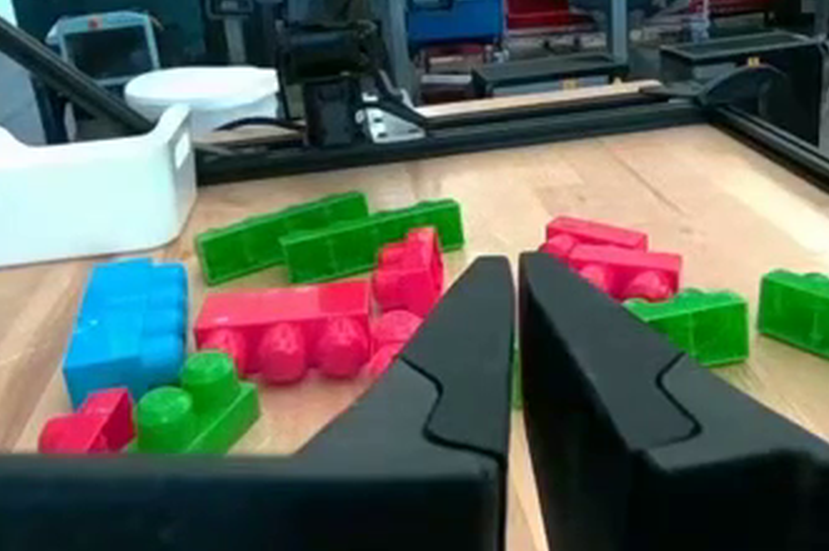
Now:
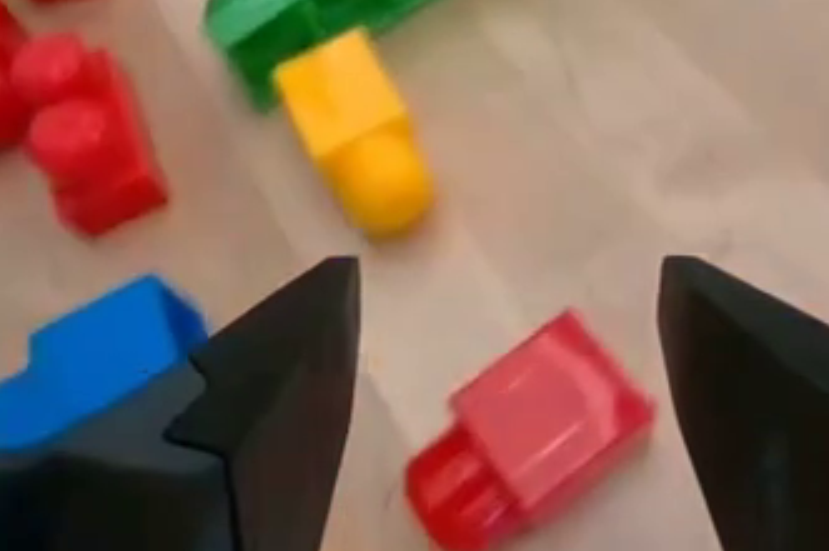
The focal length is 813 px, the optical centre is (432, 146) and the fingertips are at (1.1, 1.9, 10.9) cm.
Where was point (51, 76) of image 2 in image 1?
[396, 333]
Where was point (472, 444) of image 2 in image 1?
out of view
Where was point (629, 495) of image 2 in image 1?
out of view
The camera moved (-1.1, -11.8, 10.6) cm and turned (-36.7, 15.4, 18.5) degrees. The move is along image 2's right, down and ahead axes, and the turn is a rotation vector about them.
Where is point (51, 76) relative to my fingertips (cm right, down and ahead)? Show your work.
Same point in image 1: (396, 333)
Lens distortion: small
With the camera's turn undone = (396, 333) rotated by (36.7, -15.4, -18.5) degrees = (133, -166)
Disparity in y = -166 − 76 = -242 px
Pixels from centre = -166 − 146 = -312 px
Depth = (focal length × move down − pixels from centre × move ahead) ÷ disparity = (813 × (-11.8) − (-312) × 10.6) ÷ (-242) = (-9593.4 − (-3307.2)) ÷ (-242) = -6286.2 ÷ (-242) = 26.0 cm
Right of the camera = (x − centre x) × depth ÷ focal length = (51 − 432) × 26.0 ÷ 813 = -12.2 cm
Down from the camera = (y − centre y) × depth ÷ focal length = (76 − 146) × 26.0 ÷ 813 = -2.2 cm
From the fingertips = (right, down, depth) − fingertips = (-12.2, -2.2, 26.0) − (1.1, 1.9, 10.9) = (-13.3, -4.1, 15.1) cm
If I closed now, would that point be between the fingertips? no
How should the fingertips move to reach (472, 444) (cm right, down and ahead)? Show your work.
Same point in image 1: out of view, so can't triangulate
Depth by eye ≈ 18.7 cm
Right of the camera = (x − centre x) × depth ÷ focal length = (472 − 432) × 18.7 ÷ 813 = 0.9 cm
Down from the camera = (y − centre y) × depth ÷ focal length = (444 − 146) × 18.7 ÷ 813 = 6.9 cm
From the fingertips = (right, down, depth) − fingertips = (0.9, 6.9, 18.7) − (1.1, 1.9, 10.9) = (-0.2, 5.0, 7.8) cm
If I closed now, would that point be between the fingertips? no
